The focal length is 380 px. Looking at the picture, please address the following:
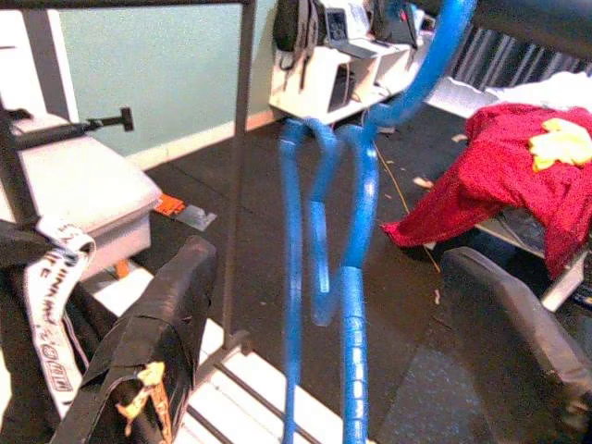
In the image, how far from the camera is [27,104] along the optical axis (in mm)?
1051

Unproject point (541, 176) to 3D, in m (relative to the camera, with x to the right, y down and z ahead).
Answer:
(0.693, -0.121, 1.058)

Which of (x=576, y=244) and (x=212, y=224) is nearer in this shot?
(x=576, y=244)

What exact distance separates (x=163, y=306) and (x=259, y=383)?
91.5 centimetres

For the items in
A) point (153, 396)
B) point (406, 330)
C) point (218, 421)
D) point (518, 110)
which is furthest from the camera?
point (518, 110)

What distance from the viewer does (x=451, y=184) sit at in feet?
3.73

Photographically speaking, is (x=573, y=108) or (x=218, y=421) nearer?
(x=218, y=421)

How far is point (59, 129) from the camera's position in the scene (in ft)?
3.12

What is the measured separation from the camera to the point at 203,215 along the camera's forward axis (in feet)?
4.35

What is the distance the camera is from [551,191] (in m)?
1.03

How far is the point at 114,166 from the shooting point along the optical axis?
928 millimetres

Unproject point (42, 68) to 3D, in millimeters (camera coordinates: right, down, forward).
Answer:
(-713, -420, 1043)

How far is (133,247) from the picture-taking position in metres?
0.96

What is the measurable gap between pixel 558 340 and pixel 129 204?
905 millimetres

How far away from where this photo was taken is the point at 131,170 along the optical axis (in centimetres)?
93.5

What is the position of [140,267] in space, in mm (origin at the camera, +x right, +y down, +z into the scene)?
(-471, 147, 1122)

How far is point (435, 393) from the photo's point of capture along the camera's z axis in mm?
950

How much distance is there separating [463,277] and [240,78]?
0.55m

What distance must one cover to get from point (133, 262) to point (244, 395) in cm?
53.7

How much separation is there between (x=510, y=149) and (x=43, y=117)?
1.34m

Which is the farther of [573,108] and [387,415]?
[573,108]

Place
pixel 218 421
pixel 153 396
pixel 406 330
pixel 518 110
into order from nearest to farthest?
pixel 153 396 → pixel 218 421 → pixel 406 330 → pixel 518 110

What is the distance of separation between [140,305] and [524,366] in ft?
0.24
